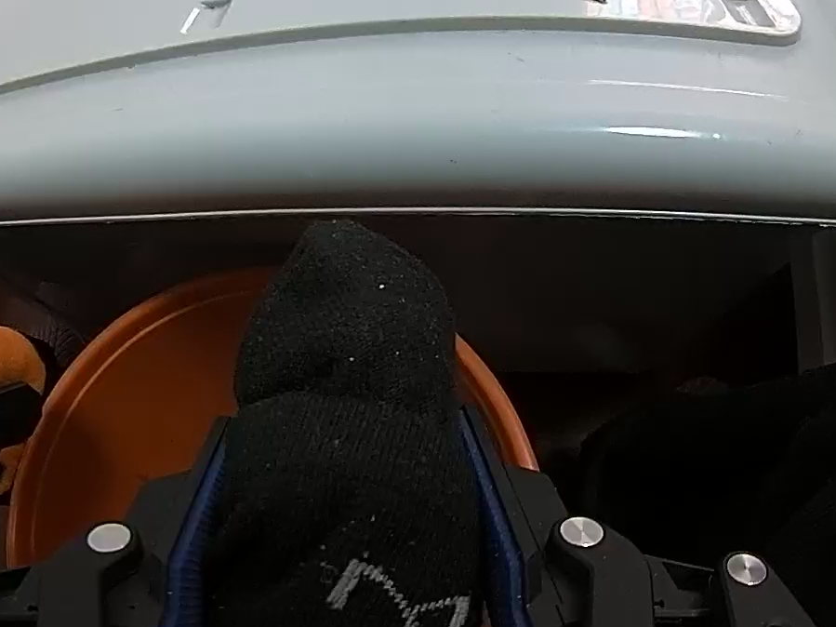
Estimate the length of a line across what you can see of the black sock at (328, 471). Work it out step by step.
Real span: about 3.8 cm
Opposite edges: (225, 471), (471, 471)
Span in the image = 471 - 225 = 246 px
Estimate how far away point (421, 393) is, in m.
0.090
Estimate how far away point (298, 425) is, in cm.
8.5
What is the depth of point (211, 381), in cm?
28.4
